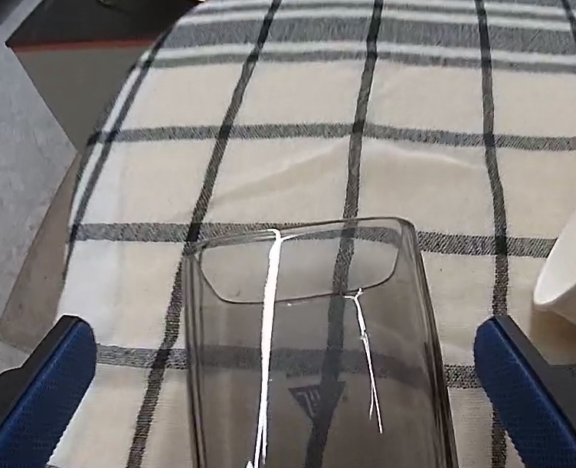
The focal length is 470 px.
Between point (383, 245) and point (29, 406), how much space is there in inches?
5.22

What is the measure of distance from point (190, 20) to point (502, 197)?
0.663ft

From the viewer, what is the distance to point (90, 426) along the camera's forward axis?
0.494ft

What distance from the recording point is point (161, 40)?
0.252m

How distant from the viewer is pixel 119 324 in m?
0.169

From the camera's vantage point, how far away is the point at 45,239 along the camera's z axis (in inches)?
31.03

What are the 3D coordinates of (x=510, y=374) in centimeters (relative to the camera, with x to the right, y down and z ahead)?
(4.9, 3.2, 9.3)

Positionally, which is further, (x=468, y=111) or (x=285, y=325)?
(x=468, y=111)

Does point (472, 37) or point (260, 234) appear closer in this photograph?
point (260, 234)

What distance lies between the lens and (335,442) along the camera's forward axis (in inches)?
5.57

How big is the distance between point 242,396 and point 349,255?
6.4 centimetres

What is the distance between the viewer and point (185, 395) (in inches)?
6.06

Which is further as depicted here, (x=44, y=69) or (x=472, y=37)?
(x=44, y=69)

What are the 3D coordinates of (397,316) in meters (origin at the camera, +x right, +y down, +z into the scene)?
(0.038, 0.029, 0.160)

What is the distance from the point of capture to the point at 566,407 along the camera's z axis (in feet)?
0.238

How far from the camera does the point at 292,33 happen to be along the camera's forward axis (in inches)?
9.41

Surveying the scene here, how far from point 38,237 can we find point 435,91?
2.612 feet

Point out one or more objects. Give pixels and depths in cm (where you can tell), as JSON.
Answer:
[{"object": "checked tablecloth", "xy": [368, 128], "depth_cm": 20.2}, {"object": "smoky clear glass cup", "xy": [322, 404]}]
